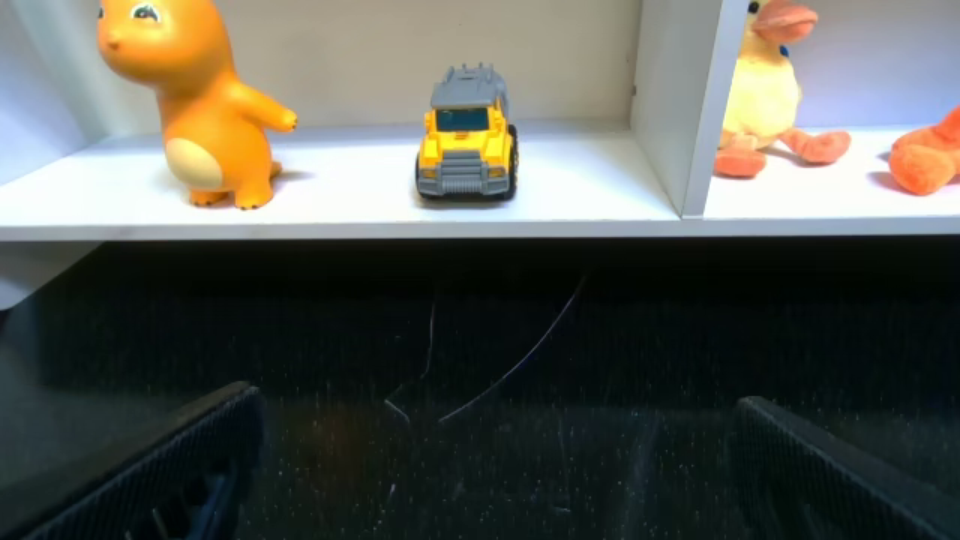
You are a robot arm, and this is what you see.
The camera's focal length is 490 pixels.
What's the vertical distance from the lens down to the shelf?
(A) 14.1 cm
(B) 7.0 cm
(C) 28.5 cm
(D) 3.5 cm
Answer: (A)
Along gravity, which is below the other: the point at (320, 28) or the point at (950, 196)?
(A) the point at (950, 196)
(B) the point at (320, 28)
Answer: (A)
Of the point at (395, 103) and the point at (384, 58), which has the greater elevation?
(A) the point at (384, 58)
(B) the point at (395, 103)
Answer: (A)
